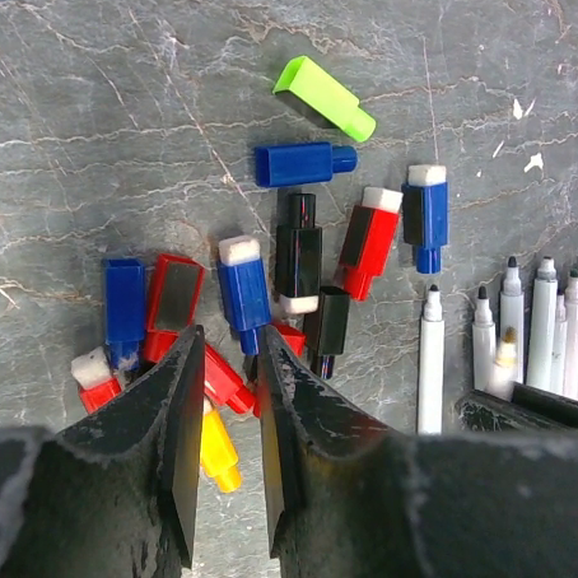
Give me the longest visible dimension of the blue cap at (304, 163). Measure in cm. approx. 3.6 centimeters
how wide the pen cap at (245, 287) is in cm? approx. 1.6 centimeters
Any idea how wide the blue cap at (304, 163) is in cm? approx. 1.3 centimeters
Where along the depth axis is the yellow cap at (219, 456), counting from the camera in cm? approx. 17.2 centimeters
How long is the pen cap at (245, 287) in reality in cm? approx. 4.1 centimeters
Roughly how far is the pen cap at (245, 287) from the green cap at (326, 97) in the actual scene in cm? approx. 6.5 centimeters
distance camera the red cap at (225, 382)
Measure in cm. approx. 16.5 centimeters
